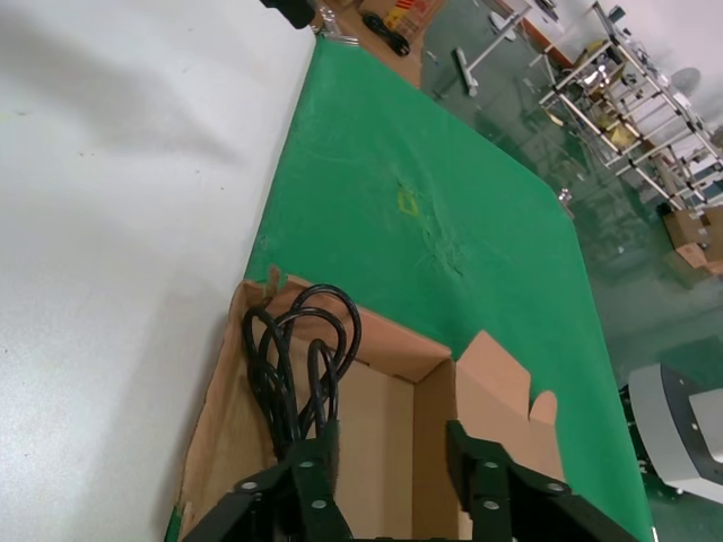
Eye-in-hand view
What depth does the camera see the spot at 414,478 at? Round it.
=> The camera is 38 cm from the spot at 414,478.
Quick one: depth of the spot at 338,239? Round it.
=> Its depth is about 47 cm.
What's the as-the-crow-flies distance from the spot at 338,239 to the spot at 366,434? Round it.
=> I'd say 20 cm.
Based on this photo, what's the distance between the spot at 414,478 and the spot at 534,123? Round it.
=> It comes to 375 cm.
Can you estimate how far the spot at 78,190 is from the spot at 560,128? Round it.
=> roughly 425 cm
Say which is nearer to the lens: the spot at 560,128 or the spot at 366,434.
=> The spot at 366,434.
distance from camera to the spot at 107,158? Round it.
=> It's about 37 cm away.
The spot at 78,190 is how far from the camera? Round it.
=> It's roughly 34 cm from the lens.
